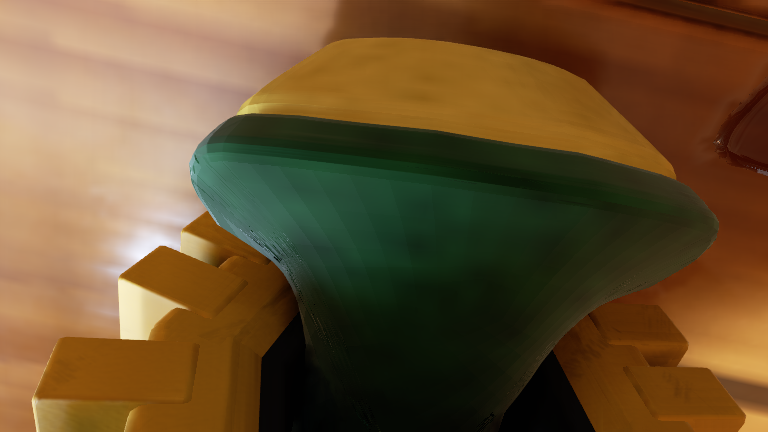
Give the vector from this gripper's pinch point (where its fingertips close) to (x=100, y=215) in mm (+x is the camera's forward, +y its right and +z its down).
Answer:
(11, -67, -15)

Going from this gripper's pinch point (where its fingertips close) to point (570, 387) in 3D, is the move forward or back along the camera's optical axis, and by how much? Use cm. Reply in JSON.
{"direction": "back", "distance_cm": 3.4}

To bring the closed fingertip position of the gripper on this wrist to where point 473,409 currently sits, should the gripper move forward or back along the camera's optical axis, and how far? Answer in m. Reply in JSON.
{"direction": "back", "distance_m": 0.042}

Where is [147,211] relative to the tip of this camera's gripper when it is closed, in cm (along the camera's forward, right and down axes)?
(1.0, -5.6, -1.6)

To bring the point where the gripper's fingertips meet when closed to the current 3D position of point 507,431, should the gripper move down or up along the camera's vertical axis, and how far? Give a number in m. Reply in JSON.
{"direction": "down", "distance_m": 0.019}

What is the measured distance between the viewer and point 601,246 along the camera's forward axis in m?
0.07

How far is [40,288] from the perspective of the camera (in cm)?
14.1

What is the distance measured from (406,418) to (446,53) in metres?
0.04

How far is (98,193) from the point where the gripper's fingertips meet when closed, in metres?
0.07

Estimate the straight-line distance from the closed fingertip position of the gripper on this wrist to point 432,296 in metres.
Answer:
0.05

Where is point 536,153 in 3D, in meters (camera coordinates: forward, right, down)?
(0.061, 0.016, -0.006)

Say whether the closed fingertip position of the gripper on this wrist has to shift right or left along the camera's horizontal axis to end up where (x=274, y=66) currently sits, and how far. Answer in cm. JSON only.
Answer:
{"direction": "left", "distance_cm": 2.6}

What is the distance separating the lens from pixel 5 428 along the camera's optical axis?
0.17m

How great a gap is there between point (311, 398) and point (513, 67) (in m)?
0.05

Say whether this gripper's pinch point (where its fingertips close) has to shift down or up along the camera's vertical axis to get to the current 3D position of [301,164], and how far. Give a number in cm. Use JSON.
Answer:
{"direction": "up", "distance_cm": 2.0}

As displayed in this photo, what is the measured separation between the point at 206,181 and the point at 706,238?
0.06 meters

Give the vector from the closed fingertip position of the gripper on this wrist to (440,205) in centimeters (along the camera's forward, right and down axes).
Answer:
(-5.8, -0.1, -1.6)

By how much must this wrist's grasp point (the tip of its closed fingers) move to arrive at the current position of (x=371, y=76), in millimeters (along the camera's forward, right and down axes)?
(-48, -8, -31)

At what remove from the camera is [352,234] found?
0.06 metres

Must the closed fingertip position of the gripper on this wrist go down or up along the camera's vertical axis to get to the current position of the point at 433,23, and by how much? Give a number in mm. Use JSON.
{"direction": "up", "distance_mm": 48}
